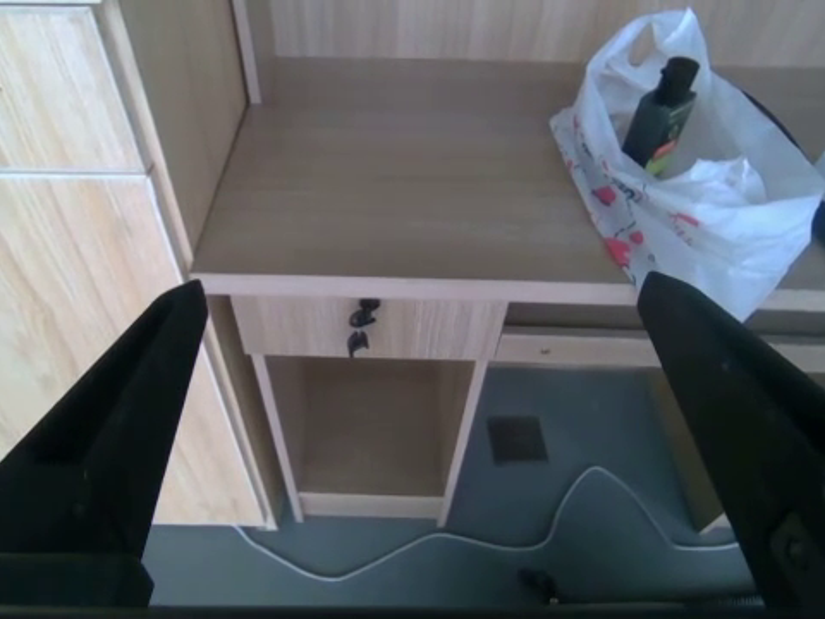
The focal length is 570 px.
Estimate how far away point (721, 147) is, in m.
0.61
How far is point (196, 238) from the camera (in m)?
0.55
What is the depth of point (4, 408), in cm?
70.8
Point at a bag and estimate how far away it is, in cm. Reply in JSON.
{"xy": [686, 181], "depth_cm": 46.6}
